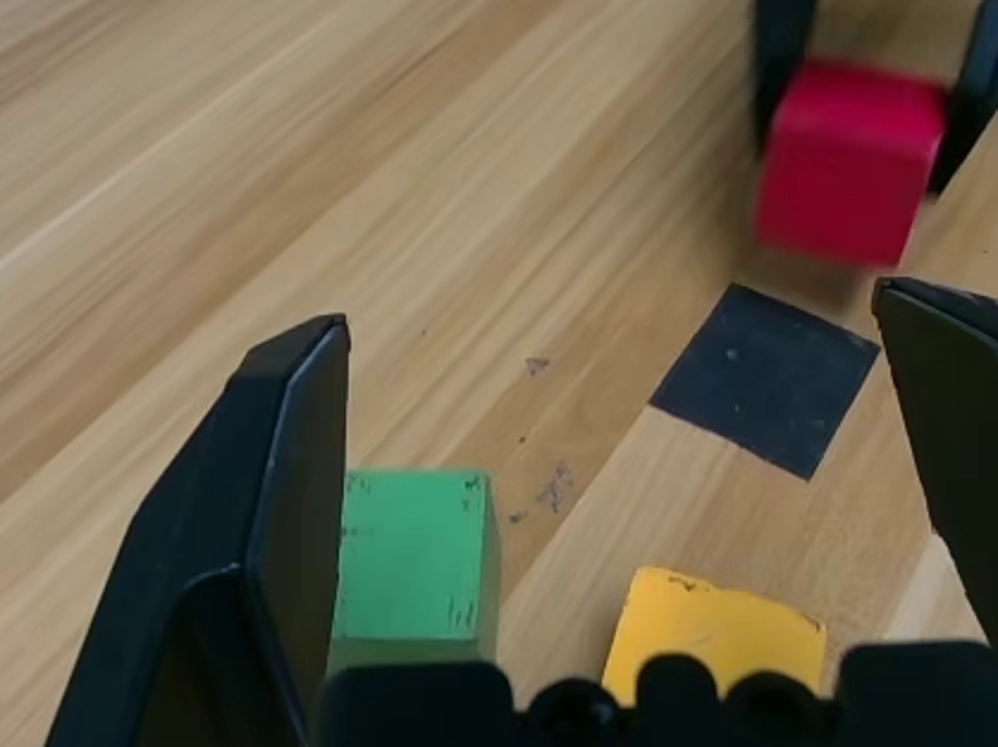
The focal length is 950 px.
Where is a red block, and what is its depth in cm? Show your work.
Pixel: (858, 132)
Edges: (828, 256), (871, 69)
Apparent span = sqrt((871 - 828)**2 + (256 - 69)**2) = 192 px
Actual span ~ 5.1 cm
Distance from the camera = focal length * actual span / apparent span = 950 * 5.1 / 192 = 25.2 cm
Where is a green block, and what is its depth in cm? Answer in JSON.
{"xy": [416, 602], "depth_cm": 19.1}
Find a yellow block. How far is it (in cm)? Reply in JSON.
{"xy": [741, 633], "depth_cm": 18.8}
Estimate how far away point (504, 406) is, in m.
0.27
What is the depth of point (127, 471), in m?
0.27
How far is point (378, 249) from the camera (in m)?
0.32
